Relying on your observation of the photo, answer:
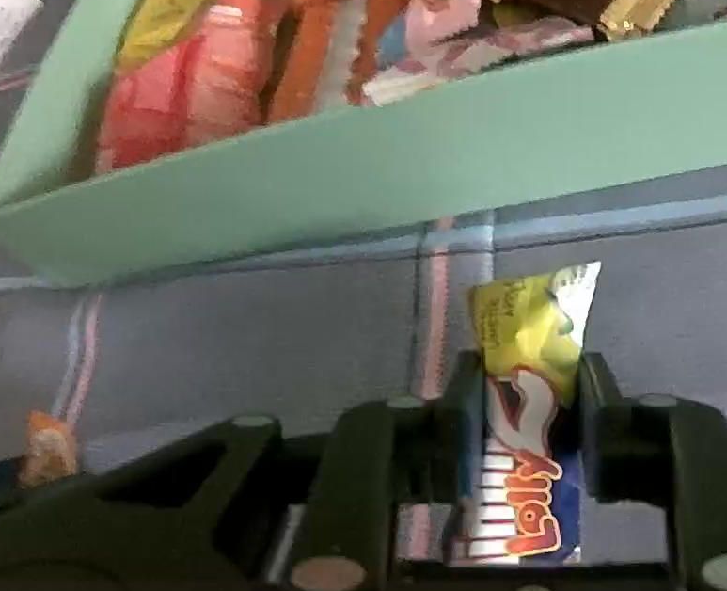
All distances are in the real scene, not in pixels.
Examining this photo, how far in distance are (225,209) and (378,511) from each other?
17.4cm

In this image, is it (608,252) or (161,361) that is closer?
(608,252)

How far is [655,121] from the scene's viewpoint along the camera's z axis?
173 millimetres

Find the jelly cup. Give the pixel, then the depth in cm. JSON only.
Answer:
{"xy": [51, 440], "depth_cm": 24.1}

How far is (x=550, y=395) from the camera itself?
0.433 feet

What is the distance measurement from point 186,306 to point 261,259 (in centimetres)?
3.6

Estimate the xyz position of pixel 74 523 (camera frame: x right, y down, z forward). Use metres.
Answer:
(-0.032, 0.025, 0.068)

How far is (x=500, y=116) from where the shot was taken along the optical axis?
0.18m

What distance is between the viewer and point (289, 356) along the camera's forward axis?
8.96 inches

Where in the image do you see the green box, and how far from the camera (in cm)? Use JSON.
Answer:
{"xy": [503, 152], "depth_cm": 19.2}

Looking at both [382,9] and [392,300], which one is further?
[382,9]

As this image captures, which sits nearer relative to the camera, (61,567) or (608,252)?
(61,567)

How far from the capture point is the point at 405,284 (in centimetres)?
21.9

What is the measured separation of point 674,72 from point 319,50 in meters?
0.14

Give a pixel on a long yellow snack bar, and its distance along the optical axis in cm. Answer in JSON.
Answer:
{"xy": [536, 331], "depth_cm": 13.8}

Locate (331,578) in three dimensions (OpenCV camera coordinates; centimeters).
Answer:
(-0.4, 2.6, 6.1)

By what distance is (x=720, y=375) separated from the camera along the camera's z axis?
6.38 inches

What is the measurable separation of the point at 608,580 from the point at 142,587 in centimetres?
4.2

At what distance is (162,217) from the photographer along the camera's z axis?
0.784 feet

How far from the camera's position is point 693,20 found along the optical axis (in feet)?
0.64
